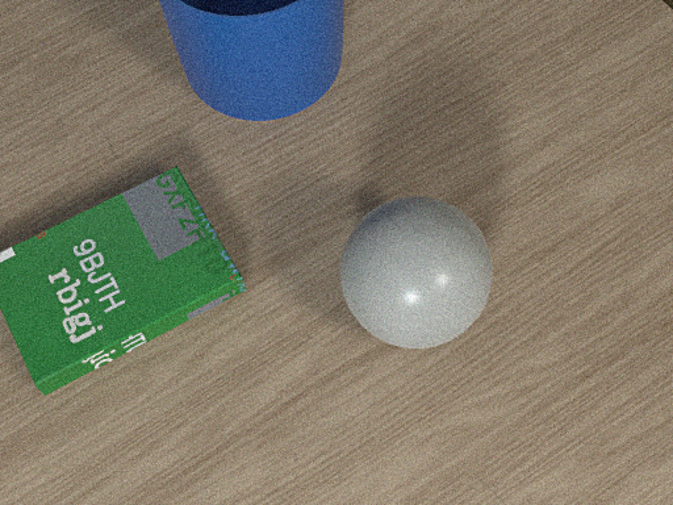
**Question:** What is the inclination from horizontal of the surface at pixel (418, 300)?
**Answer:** About 47°

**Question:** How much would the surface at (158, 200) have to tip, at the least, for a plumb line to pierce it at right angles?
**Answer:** About 0°

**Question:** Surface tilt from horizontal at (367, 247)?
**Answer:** About 40°

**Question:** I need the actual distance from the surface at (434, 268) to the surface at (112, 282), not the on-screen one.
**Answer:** About 13.1 cm

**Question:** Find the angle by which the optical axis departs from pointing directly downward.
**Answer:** About 27°

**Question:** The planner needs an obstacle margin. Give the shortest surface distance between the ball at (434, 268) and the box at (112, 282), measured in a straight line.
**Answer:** About 4.1 cm

